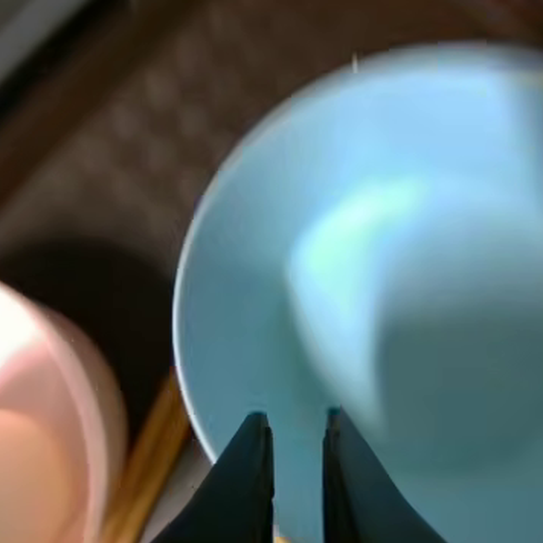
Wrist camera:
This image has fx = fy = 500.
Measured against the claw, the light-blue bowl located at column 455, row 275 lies right.
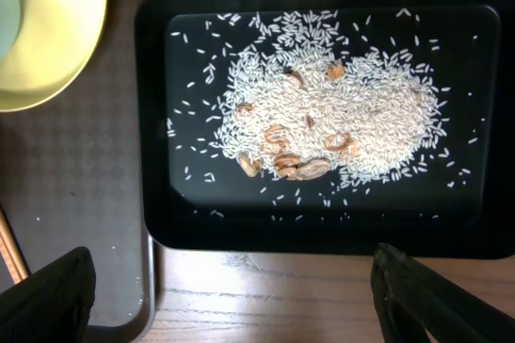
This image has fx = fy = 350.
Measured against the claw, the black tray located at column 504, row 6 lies right.
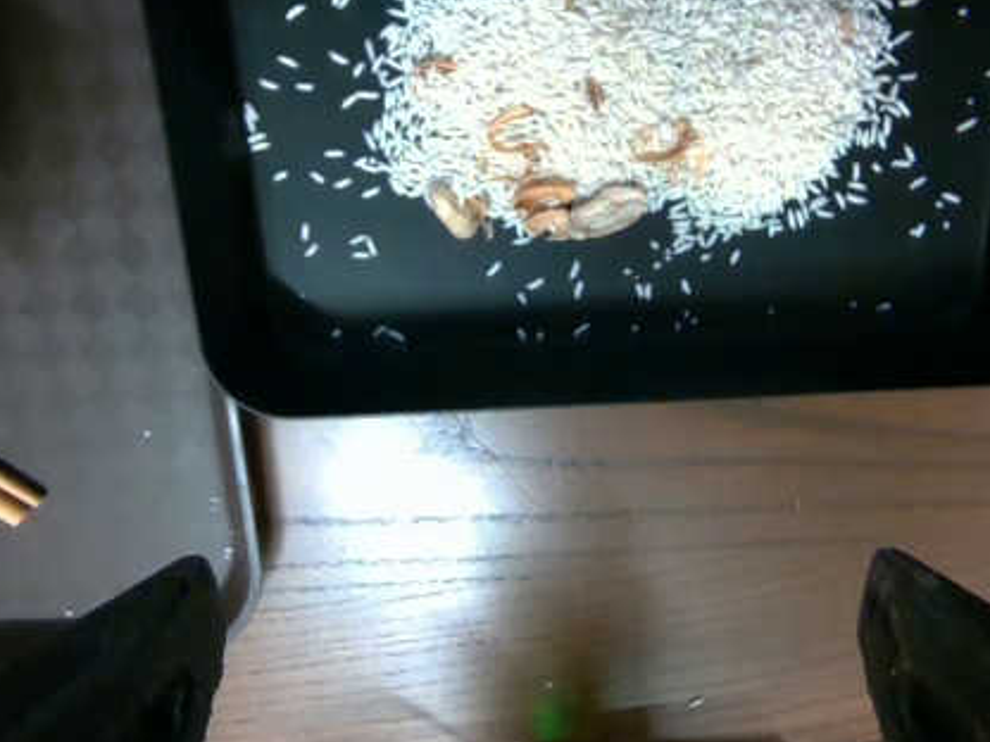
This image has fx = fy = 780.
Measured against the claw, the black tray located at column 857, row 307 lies right.
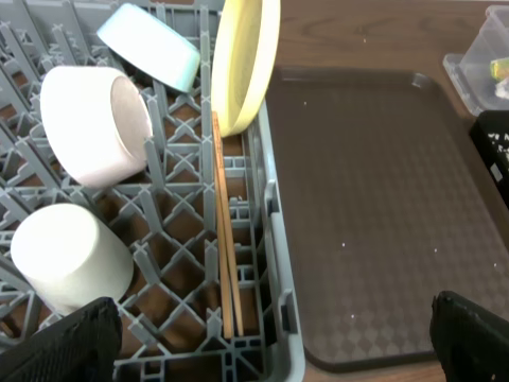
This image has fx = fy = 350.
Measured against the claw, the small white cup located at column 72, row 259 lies left.
